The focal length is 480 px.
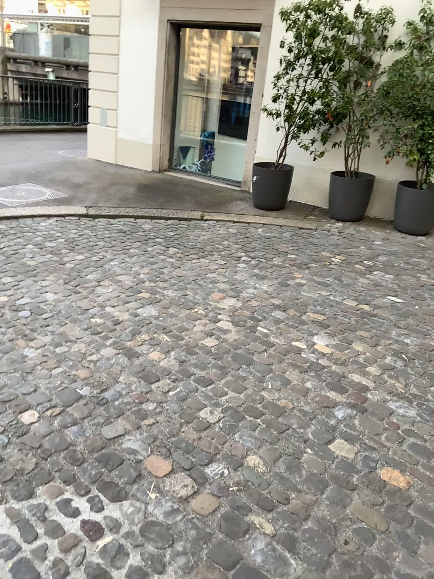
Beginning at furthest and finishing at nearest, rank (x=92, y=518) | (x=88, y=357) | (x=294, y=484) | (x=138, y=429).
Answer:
(x=88, y=357) > (x=138, y=429) > (x=294, y=484) > (x=92, y=518)

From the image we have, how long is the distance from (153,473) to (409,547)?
3.21ft

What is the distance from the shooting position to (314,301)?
12.0ft

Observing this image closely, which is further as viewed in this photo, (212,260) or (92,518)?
(212,260)

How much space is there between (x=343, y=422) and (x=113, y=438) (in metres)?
1.08

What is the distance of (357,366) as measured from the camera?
9.20ft

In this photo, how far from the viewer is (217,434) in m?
2.19

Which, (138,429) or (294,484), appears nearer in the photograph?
(294,484)

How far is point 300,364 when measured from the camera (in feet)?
9.17

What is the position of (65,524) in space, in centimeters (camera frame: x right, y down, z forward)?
(-53, 83, 169)

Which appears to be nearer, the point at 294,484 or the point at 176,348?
the point at 294,484

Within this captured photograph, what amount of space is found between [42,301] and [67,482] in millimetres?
1778

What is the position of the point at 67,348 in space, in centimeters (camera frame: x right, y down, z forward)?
(-87, 35, 280)

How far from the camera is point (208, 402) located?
2.40m

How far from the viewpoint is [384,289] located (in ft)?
13.1

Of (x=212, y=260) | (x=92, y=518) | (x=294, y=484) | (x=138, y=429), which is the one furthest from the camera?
(x=212, y=260)

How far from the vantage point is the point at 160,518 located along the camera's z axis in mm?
1741

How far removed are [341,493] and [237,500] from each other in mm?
420

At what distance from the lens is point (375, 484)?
6.44 ft

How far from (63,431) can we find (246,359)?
110 centimetres

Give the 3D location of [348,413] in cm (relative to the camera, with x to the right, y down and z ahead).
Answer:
(64, 62, 238)

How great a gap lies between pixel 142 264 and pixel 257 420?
2213 millimetres

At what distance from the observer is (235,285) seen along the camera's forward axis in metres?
3.85
